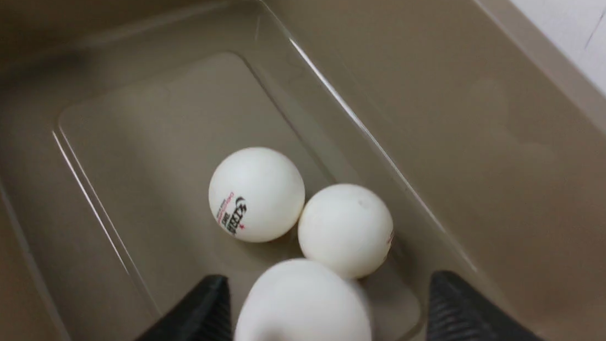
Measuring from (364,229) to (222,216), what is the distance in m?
0.058

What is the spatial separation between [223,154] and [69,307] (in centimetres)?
9.6

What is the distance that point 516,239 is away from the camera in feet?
0.692

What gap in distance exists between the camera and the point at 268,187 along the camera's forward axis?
0.204 meters

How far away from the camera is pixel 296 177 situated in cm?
21.5

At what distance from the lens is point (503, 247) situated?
0.218m

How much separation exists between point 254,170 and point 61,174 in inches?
3.62

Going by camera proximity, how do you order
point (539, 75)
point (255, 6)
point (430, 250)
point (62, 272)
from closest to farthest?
point (539, 75) < point (62, 272) < point (430, 250) < point (255, 6)

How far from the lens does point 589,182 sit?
0.177 m

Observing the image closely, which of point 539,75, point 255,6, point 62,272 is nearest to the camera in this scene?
point 539,75

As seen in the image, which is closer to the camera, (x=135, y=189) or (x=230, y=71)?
(x=135, y=189)

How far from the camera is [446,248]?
245 mm

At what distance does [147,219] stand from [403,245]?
0.398 ft

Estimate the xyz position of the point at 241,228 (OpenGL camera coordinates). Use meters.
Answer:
(-0.025, -0.023, -0.201)

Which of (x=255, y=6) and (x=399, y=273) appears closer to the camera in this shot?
(x=399, y=273)

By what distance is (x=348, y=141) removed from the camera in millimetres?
265

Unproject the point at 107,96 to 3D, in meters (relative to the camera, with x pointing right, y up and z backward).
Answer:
(-0.099, 0.037, -0.256)

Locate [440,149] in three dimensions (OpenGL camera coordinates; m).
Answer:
(0.063, 0.010, -0.229)

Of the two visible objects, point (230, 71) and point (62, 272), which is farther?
point (230, 71)

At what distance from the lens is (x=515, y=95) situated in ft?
0.619

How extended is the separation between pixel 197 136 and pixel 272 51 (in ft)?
0.239

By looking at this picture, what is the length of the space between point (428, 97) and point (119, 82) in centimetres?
15.6

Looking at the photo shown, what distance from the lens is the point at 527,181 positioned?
0.197 metres
